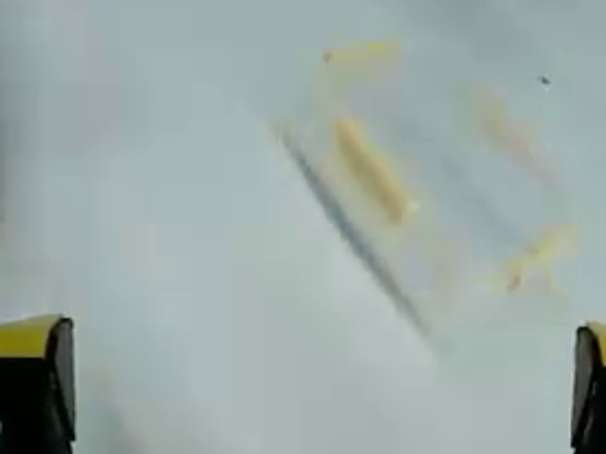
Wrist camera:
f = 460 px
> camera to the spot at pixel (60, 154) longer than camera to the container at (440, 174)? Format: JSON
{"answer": false}
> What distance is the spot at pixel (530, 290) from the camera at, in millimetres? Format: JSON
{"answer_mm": 294}
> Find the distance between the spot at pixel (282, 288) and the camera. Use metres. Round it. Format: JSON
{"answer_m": 0.27}
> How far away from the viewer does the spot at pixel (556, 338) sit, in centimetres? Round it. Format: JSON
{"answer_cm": 28}
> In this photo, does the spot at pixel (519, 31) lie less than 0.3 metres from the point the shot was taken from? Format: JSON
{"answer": false}
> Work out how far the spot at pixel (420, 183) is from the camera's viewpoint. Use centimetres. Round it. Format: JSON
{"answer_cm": 33}
